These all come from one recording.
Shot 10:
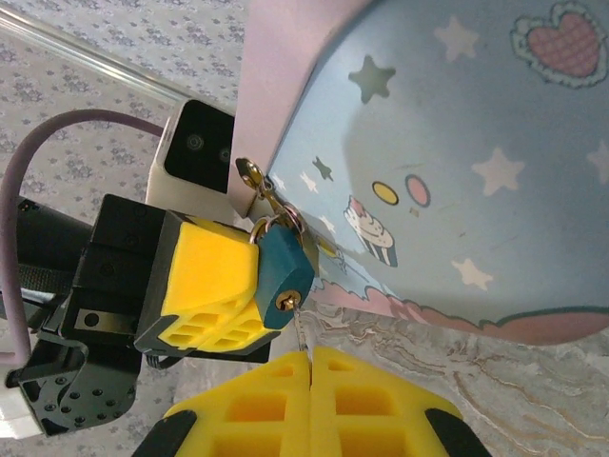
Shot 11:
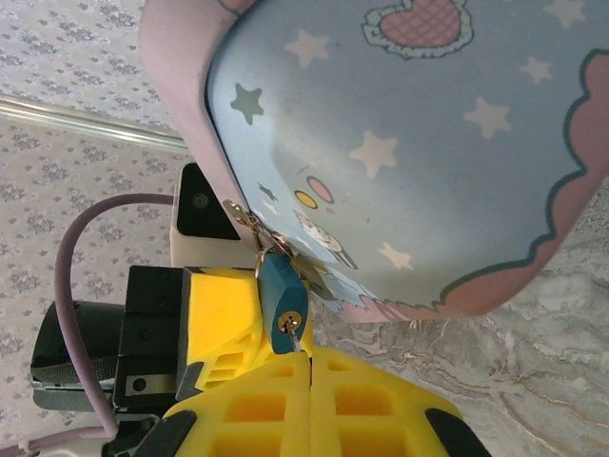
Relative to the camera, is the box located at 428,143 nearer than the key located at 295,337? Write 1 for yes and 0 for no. 1
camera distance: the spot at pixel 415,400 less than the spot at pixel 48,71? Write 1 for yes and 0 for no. 1
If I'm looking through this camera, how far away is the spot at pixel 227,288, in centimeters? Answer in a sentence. Measured from the camera, the spot at pixel 227,288 is 13.6 centimetres away.
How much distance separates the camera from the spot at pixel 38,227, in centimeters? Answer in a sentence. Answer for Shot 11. Measured from the camera, the spot at pixel 38,227 is 74.1 centimetres away.
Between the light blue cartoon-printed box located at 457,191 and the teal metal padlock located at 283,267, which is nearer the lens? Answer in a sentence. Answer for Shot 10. In the comparison between the teal metal padlock located at 283,267 and the light blue cartoon-printed box located at 457,191, the closer to the camera is the light blue cartoon-printed box.
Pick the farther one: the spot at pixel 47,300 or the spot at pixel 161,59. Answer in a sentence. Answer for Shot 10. Between the spot at pixel 47,300 and the spot at pixel 161,59, the more distant from the lens is the spot at pixel 161,59.
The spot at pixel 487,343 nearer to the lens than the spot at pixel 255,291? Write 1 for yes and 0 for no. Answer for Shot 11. 0
